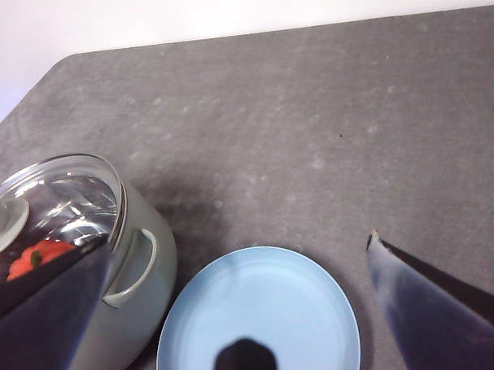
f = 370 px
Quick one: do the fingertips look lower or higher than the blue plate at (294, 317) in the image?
higher
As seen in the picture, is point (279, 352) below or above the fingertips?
below
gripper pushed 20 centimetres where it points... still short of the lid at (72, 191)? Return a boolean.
true
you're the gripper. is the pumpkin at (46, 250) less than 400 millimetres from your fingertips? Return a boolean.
true
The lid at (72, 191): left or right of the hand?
left
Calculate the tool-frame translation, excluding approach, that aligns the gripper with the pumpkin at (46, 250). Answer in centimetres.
left 20.9 centimetres and down 14.9 centimetres
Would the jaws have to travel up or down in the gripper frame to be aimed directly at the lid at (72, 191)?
down
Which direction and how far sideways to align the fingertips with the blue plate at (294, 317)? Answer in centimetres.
right 1.1 centimetres
